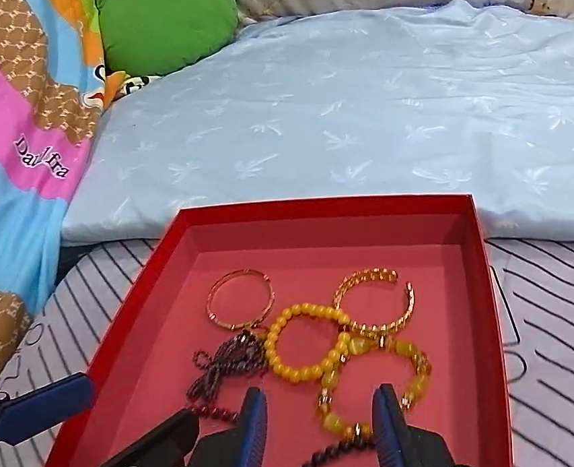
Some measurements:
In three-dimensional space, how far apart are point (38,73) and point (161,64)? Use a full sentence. Point (38,73) and point (161,64) sit about 35.0 cm from each other.
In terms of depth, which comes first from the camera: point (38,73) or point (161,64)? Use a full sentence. For point (38,73) versus point (161,64), closer to the camera is point (38,73).
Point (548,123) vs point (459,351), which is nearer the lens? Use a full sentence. Between point (548,123) and point (459,351), the lens is nearest to point (459,351).
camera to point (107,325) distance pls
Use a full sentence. The distance between the lens and point (107,325) is 33.5 cm.
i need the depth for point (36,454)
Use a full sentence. From the lens, point (36,454) is about 24.0 cm away.
